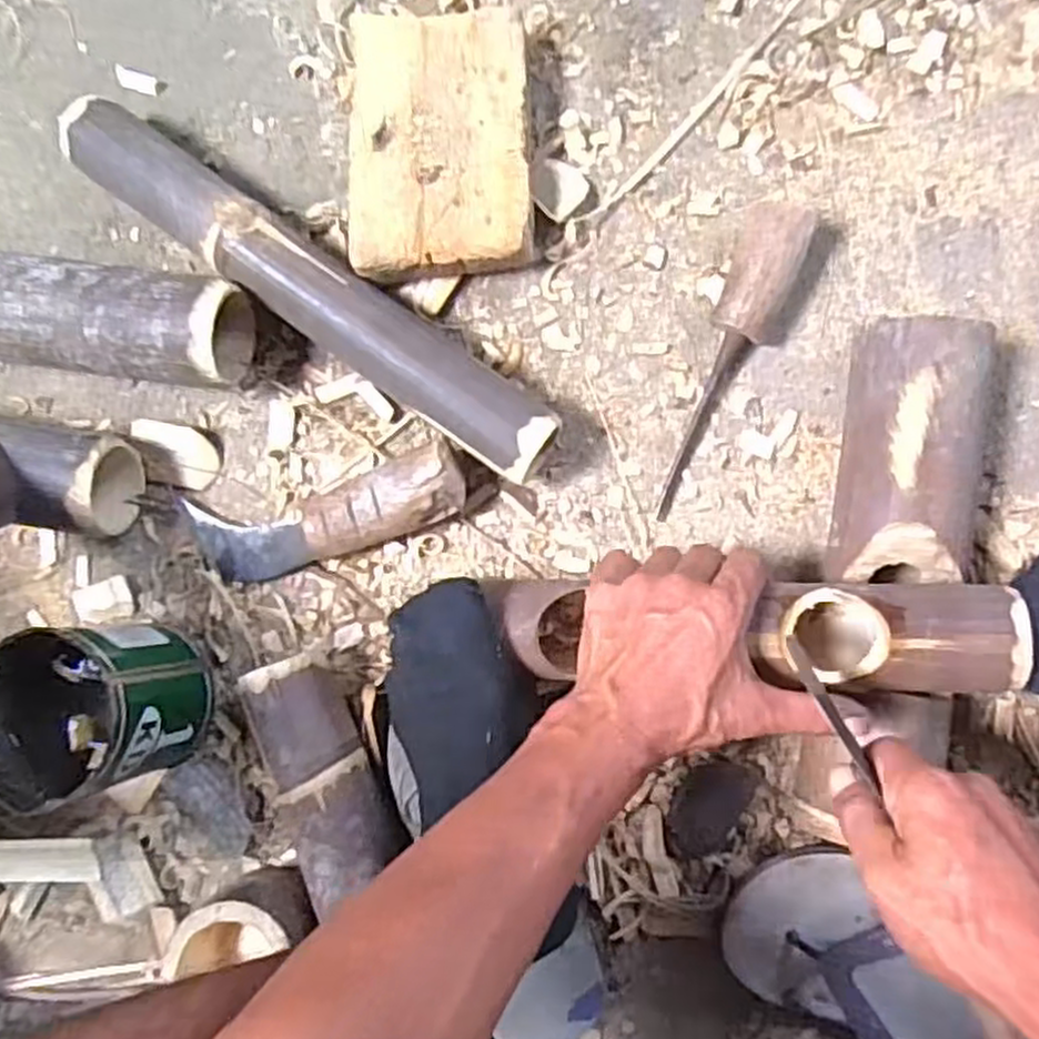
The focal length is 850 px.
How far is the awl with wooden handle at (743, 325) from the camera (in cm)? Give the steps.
Opposite edges: (771, 200), (663, 520)
True size ≈ 21.3 cm
Size in the image = √((771 - 663)² + (520 - 200)²) = 338 px
Depth = focal length · true size / size in the image = 850 · 21.3 / 338 = 53.6 cm
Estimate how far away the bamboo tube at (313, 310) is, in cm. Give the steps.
Opposite edges: (65, 109), (543, 454)
True size ≈ 38.9 cm
Size in the image = √((543 - 65)² + (454 - 109)²) = 589 px
Depth = focal length · true size / size in the image = 850 · 38.9 / 589 = 56.1 cm
